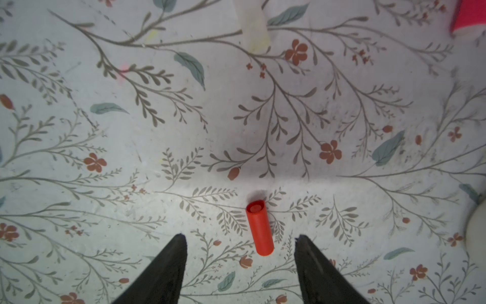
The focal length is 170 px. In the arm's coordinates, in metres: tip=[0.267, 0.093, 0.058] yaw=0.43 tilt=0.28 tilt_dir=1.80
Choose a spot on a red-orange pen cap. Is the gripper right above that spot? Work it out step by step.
Red-orange pen cap: pixel (259, 228)
Spot straight below the gripper: (236, 201)
Error right in the picture ≈ 0.018 m
Error up in the picture ≈ -0.017 m
Picture right, in the arm's axes = (cos(yaw), sin(yaw)) = (cos(0.43), sin(0.43)) = (0.909, 0.417)
Picture up, in the arm's axes = (-sin(yaw), cos(yaw)) = (-0.417, 0.909)
Move = error right × picture right + error up × picture up = 0.018 × (0.909, 0.417) + (-0.017) × (-0.417, 0.909) = (0.023, -0.008) m
Goal = tip + move = (0.267, 0.093) + (0.023, -0.008) = (0.290, 0.085) m
Length of the move = √(0.023² + (-0.008)²) = 0.024 m
Lined up (within 0.02 m)? 0.024 ≥ 0.02, so no
